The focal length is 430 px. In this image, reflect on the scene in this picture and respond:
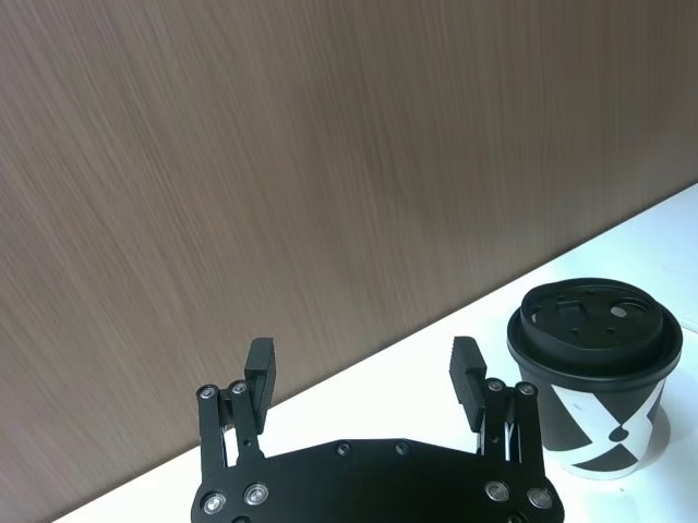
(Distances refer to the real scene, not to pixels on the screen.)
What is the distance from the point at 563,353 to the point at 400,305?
0.716 ft

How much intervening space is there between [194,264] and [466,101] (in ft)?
0.93

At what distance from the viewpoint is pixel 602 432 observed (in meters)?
0.24

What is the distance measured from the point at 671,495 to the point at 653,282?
0.787 feet

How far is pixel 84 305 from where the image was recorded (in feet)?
1.03

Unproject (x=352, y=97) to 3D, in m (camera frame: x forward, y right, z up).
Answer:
(0.352, 0.004, 0.137)

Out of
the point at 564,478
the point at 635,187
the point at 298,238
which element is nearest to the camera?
the point at 564,478

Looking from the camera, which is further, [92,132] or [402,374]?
[402,374]

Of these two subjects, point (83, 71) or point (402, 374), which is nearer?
point (83, 71)

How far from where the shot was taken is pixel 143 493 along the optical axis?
355 millimetres

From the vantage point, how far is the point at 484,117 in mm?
413

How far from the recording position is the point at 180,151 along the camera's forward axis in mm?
309

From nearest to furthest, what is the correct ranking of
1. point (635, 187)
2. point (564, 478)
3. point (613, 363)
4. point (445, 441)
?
point (613, 363) < point (564, 478) < point (445, 441) < point (635, 187)

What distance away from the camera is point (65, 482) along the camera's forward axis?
34.7 cm

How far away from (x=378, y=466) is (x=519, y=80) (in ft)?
1.36

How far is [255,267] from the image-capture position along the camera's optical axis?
0.36 meters

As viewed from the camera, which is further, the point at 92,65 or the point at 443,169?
the point at 443,169

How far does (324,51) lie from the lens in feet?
1.09

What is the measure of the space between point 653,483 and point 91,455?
0.41 metres

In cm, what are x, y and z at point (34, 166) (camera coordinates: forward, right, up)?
(27.5, -20.3, 6.3)

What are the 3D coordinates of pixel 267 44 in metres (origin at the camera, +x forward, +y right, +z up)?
(0.313, -0.059, 0.161)

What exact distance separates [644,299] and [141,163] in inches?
13.04

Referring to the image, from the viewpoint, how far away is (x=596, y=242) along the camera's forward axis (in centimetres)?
51.3
